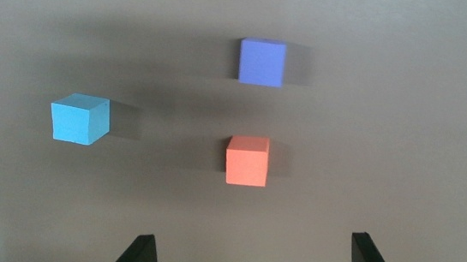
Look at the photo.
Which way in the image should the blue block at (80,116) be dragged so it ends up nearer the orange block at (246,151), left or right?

right

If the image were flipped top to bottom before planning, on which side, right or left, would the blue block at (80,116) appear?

left

